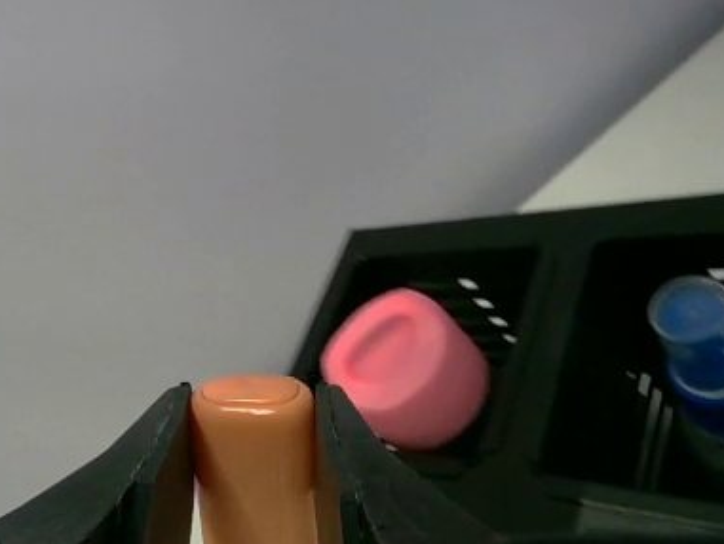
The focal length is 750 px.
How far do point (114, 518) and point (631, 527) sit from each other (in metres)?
0.13

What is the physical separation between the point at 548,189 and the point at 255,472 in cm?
33.5

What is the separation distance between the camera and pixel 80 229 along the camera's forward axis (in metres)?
0.36

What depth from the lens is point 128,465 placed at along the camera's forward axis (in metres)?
0.10

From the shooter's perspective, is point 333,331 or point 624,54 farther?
point 624,54

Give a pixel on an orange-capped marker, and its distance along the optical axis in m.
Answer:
(253,472), 0.136 m

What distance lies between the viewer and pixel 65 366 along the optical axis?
15.60 inches

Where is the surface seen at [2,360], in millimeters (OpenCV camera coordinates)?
(-191, 47, 380)

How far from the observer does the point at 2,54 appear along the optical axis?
0.31 m

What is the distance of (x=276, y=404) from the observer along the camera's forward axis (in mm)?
133

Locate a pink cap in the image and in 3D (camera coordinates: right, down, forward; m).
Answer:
[405, 368], at (0.012, 0.027, 0.213)

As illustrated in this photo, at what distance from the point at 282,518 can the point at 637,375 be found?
130mm

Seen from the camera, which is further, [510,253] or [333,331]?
[333,331]

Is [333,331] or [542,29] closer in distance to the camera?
[333,331]

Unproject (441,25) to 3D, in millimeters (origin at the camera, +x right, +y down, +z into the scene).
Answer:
(39, -124, 389)

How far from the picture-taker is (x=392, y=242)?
279mm

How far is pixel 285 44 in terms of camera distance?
0.36 m

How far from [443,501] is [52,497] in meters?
0.05

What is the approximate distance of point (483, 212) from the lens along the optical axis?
0.45 m
